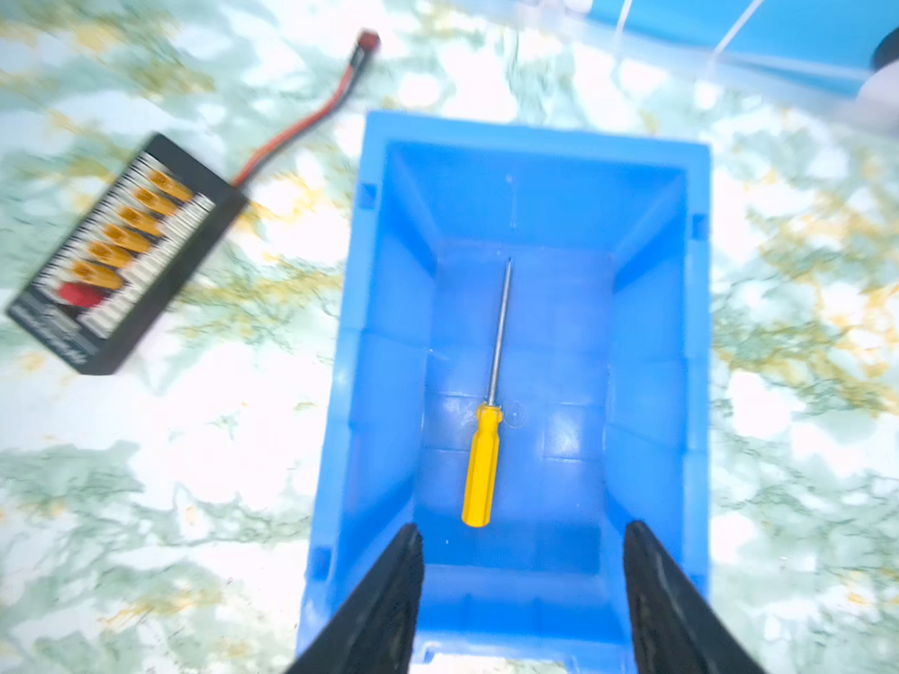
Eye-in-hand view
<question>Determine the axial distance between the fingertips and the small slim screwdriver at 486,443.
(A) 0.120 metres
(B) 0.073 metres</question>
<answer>(A) 0.120 metres</answer>
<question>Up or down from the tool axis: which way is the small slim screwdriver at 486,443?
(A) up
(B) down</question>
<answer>(B) down</answer>
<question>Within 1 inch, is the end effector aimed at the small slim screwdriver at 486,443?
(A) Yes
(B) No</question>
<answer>(B) No</answer>
